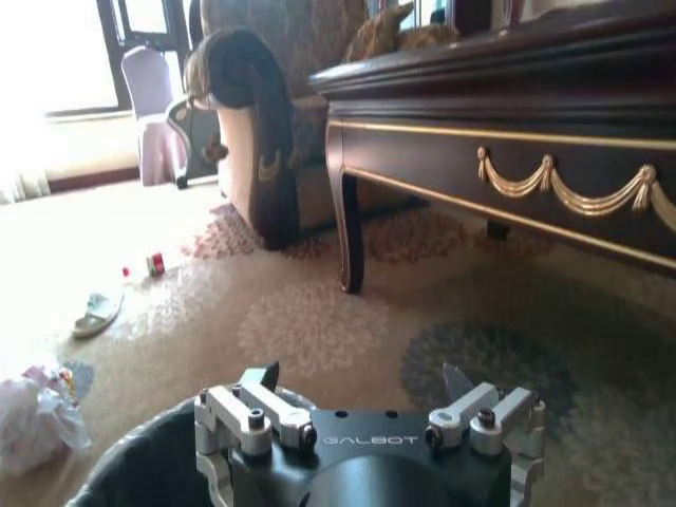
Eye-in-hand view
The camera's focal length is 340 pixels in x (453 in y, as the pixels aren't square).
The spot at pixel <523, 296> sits 1.01 m from the camera.
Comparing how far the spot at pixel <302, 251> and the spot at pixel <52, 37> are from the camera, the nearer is the spot at pixel <302, 251>.
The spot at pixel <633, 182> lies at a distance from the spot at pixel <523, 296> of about 0.67 m.
